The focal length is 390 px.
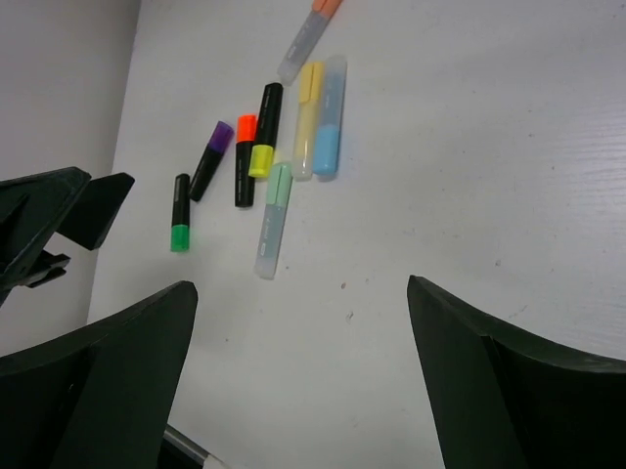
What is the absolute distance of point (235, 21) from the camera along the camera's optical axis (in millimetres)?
504

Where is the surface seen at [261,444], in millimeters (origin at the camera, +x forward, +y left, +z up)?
(376, 52, -203)

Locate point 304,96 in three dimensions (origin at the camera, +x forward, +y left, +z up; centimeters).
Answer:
(38.1, 1.0, 14.0)

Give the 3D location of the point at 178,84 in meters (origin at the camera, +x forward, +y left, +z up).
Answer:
(0.575, 0.204, 0.229)

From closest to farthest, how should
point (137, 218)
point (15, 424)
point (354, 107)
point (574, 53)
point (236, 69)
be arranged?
1. point (15, 424)
2. point (574, 53)
3. point (354, 107)
4. point (236, 69)
5. point (137, 218)

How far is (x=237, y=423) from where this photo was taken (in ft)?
1.315

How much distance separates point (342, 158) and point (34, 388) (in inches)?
12.58

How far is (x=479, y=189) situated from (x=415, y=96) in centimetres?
10.0

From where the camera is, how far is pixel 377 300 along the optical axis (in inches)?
12.51

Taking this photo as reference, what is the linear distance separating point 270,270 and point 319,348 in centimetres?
9.7

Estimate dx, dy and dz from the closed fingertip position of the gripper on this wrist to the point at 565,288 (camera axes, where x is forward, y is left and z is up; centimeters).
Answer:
(8.7, -16.0, -1.2)

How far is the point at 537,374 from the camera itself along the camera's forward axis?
6.3 centimetres

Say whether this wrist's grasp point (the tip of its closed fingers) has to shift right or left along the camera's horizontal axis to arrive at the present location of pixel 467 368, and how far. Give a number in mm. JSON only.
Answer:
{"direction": "right", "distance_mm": 42}

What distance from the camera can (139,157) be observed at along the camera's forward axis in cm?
62.4

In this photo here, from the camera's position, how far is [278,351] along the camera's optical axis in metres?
0.379

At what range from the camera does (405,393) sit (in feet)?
0.959

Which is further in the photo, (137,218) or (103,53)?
(103,53)

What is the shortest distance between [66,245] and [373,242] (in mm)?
594

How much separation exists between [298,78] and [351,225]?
0.180 metres

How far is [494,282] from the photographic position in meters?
0.263

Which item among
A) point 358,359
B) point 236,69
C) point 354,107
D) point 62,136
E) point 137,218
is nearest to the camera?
point 358,359

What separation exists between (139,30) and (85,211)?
522mm

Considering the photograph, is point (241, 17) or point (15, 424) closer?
point (15, 424)

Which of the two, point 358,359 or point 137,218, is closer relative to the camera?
point 358,359

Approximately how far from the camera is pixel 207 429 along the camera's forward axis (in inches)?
16.87

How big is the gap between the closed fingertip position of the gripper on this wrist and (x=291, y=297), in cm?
23.2

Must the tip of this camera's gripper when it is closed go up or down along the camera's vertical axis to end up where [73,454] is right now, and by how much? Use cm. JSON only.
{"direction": "down", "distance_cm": 2.4}
